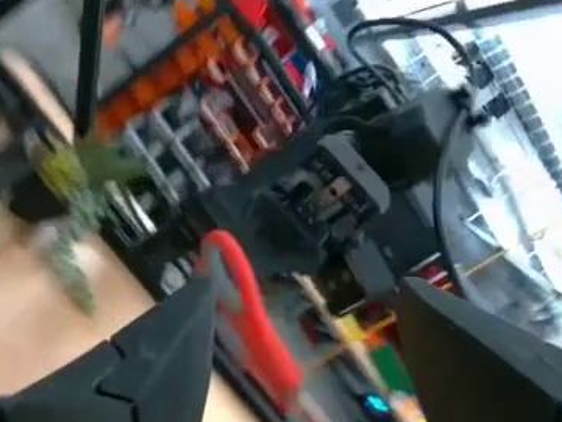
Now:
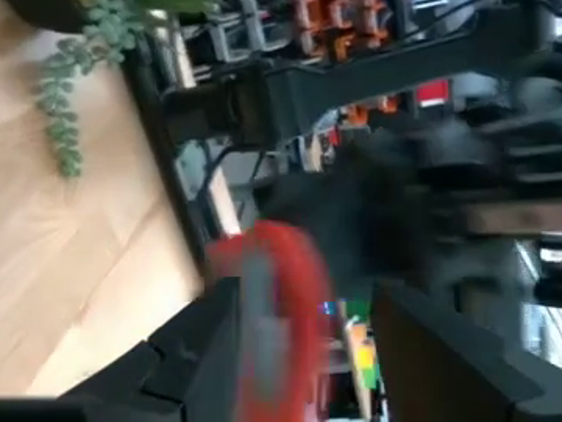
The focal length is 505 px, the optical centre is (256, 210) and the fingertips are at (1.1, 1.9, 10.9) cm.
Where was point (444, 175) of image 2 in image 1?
[296, 192]
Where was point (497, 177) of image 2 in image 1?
[316, 182]
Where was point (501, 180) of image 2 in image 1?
[318, 183]
